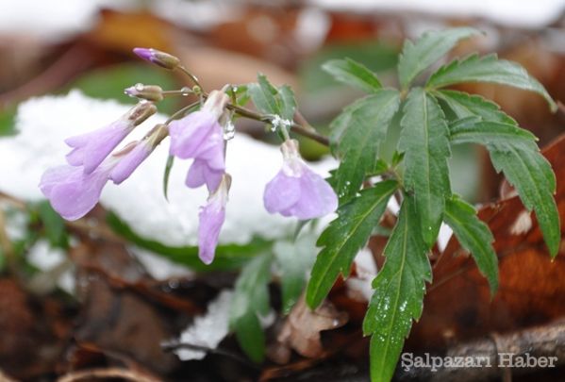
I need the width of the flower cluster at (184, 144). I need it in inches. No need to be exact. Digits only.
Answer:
2
